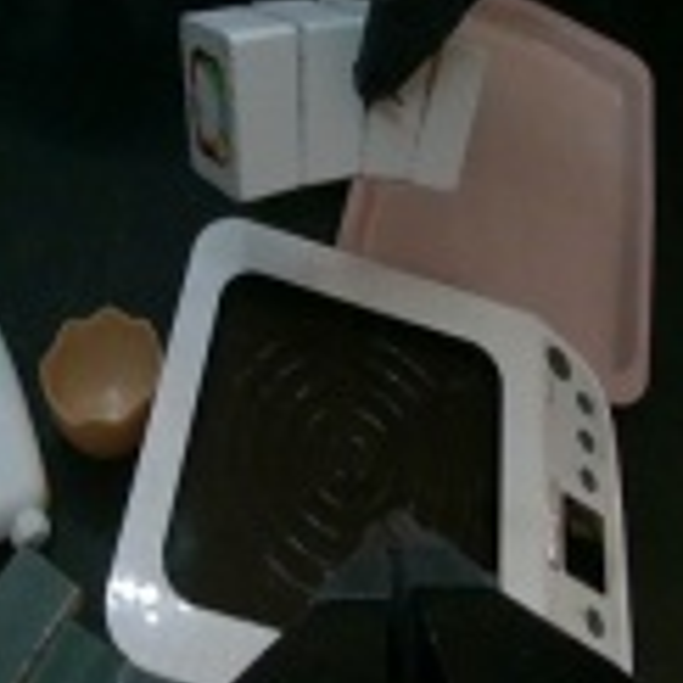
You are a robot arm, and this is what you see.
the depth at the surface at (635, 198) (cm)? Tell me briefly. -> About 48.5 centimeters from the camera.
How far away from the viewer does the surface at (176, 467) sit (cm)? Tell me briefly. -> 30.7 centimeters.
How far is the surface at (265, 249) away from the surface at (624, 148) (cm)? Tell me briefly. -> It comes to 24.8 centimeters.
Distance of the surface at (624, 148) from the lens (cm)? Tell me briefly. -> The camera is 51.2 centimeters from the surface at (624, 148).
